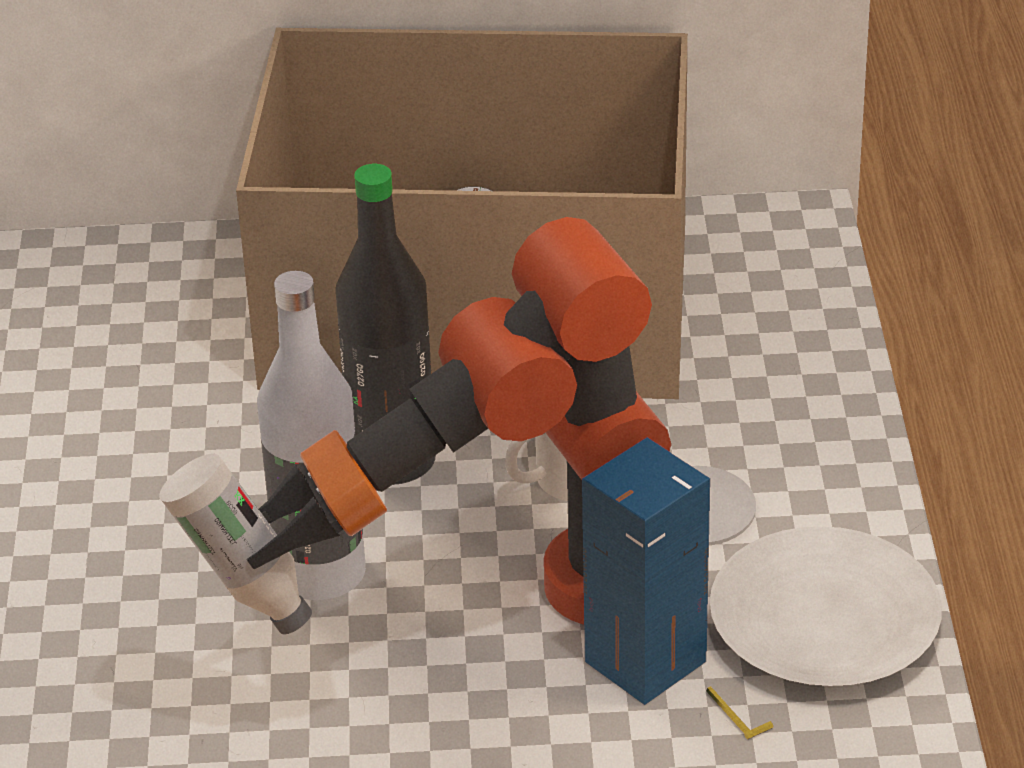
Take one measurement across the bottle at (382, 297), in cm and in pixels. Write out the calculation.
Physical size ≈ 7.5 cm
Edges: (336, 301), (426, 294)
Size in the image = √((426 − 336)² + (301 − 294)²) = 90 px
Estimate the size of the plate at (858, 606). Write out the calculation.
Physical size ≈ 18.6 cm
Edges: (710, 606), (941, 606)
Size in the image = 941 − 710 = 231 px
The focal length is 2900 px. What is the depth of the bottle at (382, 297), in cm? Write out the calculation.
Depth = focal length × physical size ÷ size in the image = 2900 × 7.5 ÷ 90 = 241.7 cm
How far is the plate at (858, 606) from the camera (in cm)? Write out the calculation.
Depth = focal length × physical size ÷ size in the image = 2900 × 18.6 ÷ 231 = 233.5 cm
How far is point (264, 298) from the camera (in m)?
2.551
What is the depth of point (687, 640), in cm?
229.5
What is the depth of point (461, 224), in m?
2.485
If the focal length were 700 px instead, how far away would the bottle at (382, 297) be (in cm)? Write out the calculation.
Depth = focal length × physical size ÷ size in the image = 700 × 7.5 ÷ 90 = 58.3 cm
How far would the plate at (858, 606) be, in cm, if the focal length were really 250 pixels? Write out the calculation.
Depth = focal length × physical size ÷ size in the image = 250 × 18.6 ÷ 231 = 20.1 cm
